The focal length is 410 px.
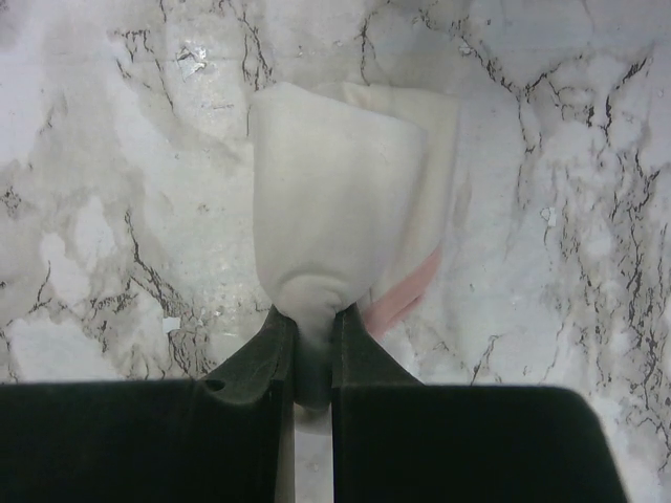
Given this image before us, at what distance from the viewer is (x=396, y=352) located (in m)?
0.159

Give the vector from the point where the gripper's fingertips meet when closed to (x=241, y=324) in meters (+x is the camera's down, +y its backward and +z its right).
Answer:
(0.007, -0.007, -0.031)

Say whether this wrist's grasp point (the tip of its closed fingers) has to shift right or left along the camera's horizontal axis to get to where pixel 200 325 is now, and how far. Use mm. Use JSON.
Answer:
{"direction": "left", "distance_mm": 46}

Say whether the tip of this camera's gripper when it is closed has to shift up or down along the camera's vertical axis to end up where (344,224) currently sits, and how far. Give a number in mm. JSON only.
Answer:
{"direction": "up", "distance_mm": 28}

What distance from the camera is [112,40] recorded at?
0.139 metres

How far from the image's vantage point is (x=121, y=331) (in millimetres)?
156

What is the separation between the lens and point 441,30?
0.460ft

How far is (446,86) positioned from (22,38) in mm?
145

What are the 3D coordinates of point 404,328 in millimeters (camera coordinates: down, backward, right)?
(29, -158, 25)

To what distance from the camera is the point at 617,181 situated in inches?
5.90

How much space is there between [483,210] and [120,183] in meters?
0.132

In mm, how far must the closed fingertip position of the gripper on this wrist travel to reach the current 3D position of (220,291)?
39

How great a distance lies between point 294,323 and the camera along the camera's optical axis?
0.116 metres

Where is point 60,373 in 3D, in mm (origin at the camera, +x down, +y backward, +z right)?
(47, -158, -108)

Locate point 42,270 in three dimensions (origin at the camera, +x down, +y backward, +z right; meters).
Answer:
(0.006, -0.152, -0.110)

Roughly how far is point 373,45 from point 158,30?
0.073 m

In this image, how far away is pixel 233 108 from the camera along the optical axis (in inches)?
5.64

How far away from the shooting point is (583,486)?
2.9cm

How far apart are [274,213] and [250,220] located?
0.121ft

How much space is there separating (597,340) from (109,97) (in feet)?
0.664

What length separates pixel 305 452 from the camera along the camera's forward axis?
0.074 m

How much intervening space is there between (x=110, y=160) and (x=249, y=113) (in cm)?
5.2
